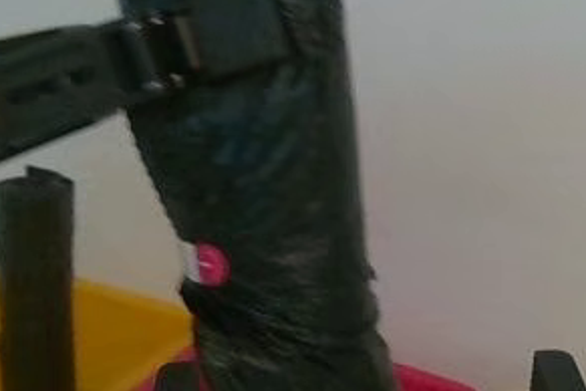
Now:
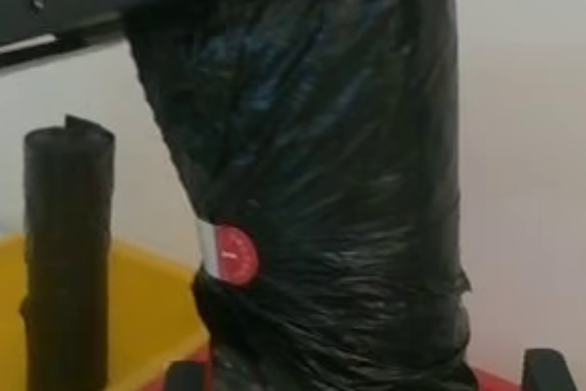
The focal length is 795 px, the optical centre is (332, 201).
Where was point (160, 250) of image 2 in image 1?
[116, 283]
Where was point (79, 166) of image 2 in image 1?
[43, 210]
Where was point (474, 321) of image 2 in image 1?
[405, 324]
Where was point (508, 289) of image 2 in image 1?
[432, 293]
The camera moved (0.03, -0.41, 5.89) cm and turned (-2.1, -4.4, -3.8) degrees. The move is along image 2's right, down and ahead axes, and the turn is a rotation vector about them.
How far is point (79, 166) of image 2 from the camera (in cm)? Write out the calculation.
Match in image 1: (43, 210)
Lens distortion: small
With the camera's turn undone = (43, 210) rotated by (2.1, 4.4, 3.8) degrees = (111, 164)
Disparity in x = 111 − 79 = 32 px
Pixels from centre = 111 − 332 = -221 px
Depth = (focal length × move right − pixels from centre × move ahead) ÷ disparity = (795 × 0.03 − (-221) × 5.89) ÷ 32 = (23.85 − (-1301.69)) ÷ 32 = 1325.54 ÷ 32 = 41.4 cm
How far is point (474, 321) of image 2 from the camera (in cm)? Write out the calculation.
Match in image 1: (405, 324)
Lens distortion: small
With the camera's turn undone = (405, 324) rotated by (2.1, 4.4, 3.8) degrees = (459, 302)
Disparity in y = 302 − 321 = -19 px
Pixels from centre = 302 − 201 = 101 px
Depth = (focal length × move down − pixels from centre × move ahead) ÷ disparity = (795 × (-0.41) − 101 × 5.89) ÷ (-19) = (-325.95 − 594.89) ÷ (-19) = -920.84 ÷ (-19) = 48.5 cm
